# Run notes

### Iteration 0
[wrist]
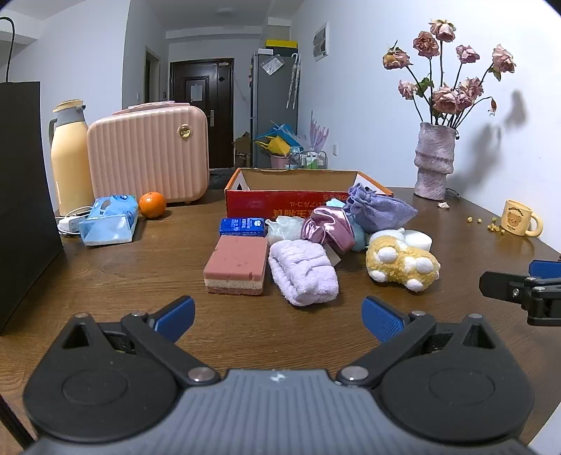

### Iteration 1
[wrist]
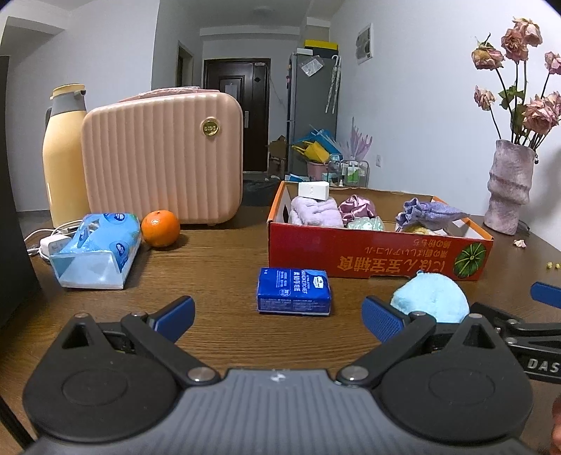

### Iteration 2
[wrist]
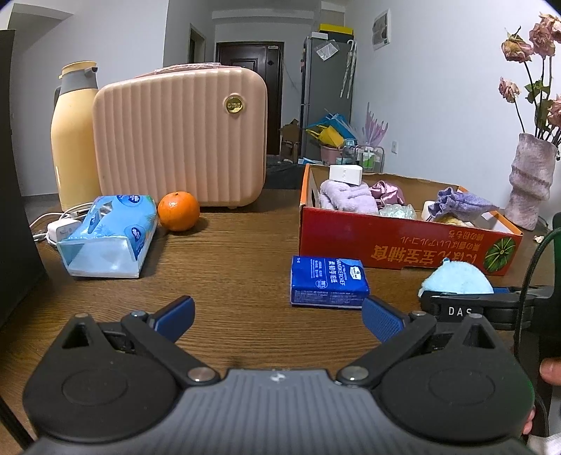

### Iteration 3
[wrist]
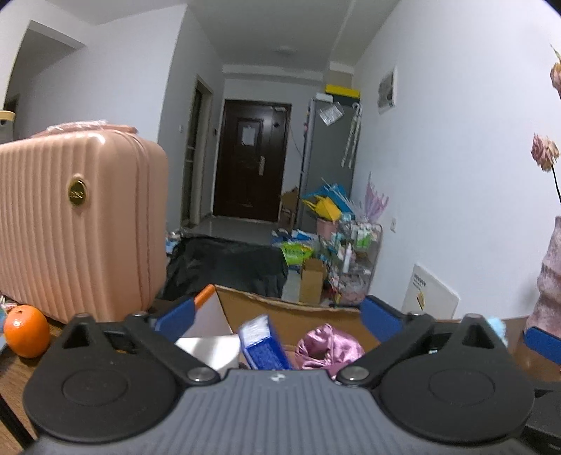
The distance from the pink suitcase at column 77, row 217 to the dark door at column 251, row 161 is 4297 mm.
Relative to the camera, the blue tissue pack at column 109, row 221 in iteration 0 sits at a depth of 385 mm.
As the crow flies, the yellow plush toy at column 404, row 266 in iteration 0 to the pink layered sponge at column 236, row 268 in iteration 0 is 204 mm.
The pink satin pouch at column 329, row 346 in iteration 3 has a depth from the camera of 239 mm.
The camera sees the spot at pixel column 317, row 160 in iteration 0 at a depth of 2082 mm.
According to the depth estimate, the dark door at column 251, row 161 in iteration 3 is 4302 mm from the camera.
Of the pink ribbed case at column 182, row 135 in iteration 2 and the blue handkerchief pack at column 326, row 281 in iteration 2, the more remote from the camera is the pink ribbed case.
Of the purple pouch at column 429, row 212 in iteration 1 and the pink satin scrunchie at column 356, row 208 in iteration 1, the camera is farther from the pink satin scrunchie.
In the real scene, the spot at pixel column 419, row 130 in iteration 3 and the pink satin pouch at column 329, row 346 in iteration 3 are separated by 1463 mm, point to point.
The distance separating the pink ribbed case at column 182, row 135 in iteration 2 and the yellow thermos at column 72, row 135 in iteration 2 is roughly 234 mm.
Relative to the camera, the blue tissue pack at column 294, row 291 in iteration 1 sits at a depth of 253 mm.
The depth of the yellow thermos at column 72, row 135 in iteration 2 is 342 mm.
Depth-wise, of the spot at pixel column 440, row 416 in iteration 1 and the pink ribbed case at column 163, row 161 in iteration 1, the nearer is the spot at pixel column 440, row 416 in iteration 1.
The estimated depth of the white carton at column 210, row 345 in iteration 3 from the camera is 144 mm.
